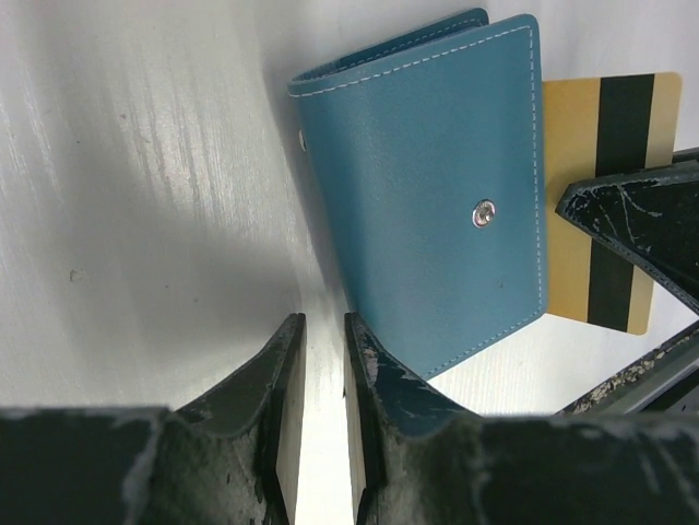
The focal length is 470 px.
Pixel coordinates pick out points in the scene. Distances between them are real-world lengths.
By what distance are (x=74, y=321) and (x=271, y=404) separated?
2.53 inches

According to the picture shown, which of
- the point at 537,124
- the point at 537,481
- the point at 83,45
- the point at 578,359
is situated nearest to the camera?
the point at 537,481

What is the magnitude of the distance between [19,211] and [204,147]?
0.144 ft

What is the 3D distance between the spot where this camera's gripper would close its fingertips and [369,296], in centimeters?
1.8

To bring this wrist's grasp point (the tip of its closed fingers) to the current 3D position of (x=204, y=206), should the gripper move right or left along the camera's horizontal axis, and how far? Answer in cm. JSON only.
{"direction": "left", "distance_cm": 3.0}

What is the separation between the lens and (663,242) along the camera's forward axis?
13.7 centimetres

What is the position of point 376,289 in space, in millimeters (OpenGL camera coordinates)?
(8, -8, -142)

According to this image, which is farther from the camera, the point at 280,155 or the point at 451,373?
the point at 451,373

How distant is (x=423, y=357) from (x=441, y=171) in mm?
62

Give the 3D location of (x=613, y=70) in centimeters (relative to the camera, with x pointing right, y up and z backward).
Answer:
(11.3, 8.2, -20.6)

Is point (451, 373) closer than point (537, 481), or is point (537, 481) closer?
point (537, 481)

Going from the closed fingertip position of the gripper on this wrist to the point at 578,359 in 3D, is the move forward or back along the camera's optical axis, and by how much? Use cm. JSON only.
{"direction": "forward", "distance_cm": 12.4}

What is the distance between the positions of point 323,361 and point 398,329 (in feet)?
0.098

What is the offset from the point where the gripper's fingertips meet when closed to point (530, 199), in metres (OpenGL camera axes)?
(0.067, 0.040, -0.007)

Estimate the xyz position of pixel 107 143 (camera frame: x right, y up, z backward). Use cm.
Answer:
(-5.5, 2.7, -10.5)

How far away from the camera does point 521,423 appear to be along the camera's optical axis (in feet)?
0.110

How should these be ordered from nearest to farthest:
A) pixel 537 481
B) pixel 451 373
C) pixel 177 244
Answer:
pixel 537 481 → pixel 177 244 → pixel 451 373

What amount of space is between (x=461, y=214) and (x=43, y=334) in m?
0.118

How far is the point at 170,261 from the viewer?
122 mm

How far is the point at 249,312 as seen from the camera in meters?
0.140

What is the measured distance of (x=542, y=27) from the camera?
0.568 feet

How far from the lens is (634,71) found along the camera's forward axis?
21.5 cm

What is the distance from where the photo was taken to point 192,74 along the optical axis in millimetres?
111

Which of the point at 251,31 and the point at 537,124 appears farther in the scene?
the point at 537,124

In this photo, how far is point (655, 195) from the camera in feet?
0.437

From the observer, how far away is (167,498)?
33 millimetres

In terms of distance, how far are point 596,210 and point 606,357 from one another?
185mm
